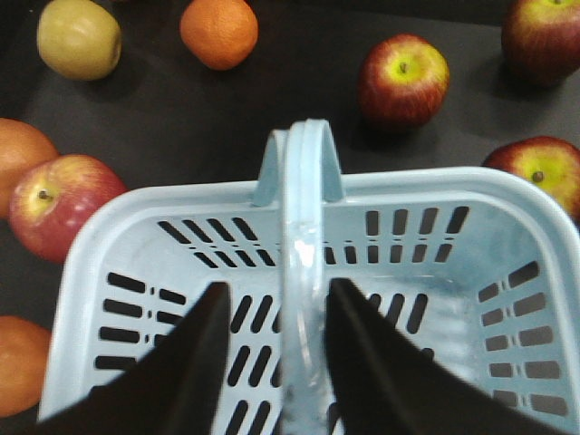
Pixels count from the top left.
In the camera picture, the vertical way to aim at the basket handle at (x=311, y=172) is up.
The forward distance from the fingertips along the gripper's pointing direction to the dark red apple at (x=540, y=29) is 10.2 in.
To line the gripper up with the basket handle at (x=311, y=172), it needs to move 0.4 in right.
Looking down the gripper's axis, the fingertips are behind the basket handle at (x=311, y=172) by 1.2 in.
Before approaching the dark red apple at (x=540, y=29), the arm must first move 7.9 in right and 2.6 in up.
